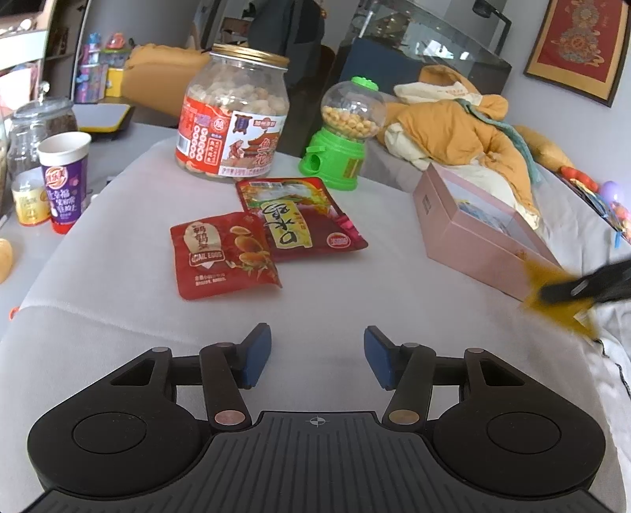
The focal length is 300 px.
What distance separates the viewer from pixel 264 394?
13.8 centimetres

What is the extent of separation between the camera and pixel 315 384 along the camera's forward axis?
15.3cm

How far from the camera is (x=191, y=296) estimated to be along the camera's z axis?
16.4cm

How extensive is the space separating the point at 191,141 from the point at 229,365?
0.833 ft

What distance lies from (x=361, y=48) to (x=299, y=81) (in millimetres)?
378

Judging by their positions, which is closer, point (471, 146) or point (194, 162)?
point (194, 162)

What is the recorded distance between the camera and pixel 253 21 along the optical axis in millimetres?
927

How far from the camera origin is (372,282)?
24.4 cm

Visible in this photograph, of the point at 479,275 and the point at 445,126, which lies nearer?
the point at 479,275

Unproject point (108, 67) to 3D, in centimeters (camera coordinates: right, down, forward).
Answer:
(-199.7, -185.2, 183.2)

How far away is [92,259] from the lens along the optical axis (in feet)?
0.512

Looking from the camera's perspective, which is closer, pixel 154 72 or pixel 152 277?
pixel 152 277

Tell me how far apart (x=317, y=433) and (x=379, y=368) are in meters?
0.061

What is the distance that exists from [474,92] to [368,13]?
73.5cm

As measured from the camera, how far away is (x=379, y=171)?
40.58 inches

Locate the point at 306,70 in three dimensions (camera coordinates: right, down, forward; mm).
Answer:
(-49, -922, 1217)

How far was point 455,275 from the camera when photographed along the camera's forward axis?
0.307m

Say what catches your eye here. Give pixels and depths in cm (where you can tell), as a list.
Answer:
- large clear jar [235, 118]
- green candy dispenser [341, 136]: 35.1 cm
- purple cup [63, 182]
